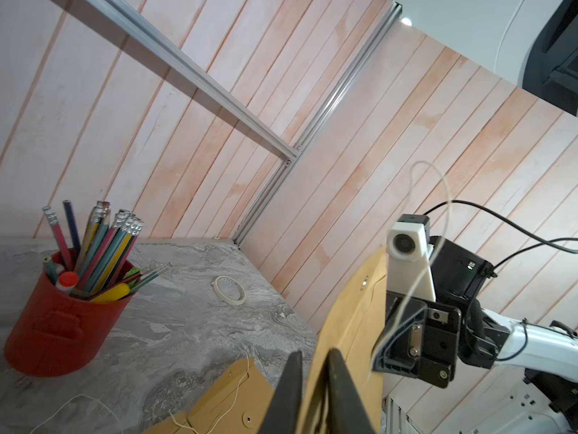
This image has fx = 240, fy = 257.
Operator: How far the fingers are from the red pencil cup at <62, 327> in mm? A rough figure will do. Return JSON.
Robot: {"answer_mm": 332}
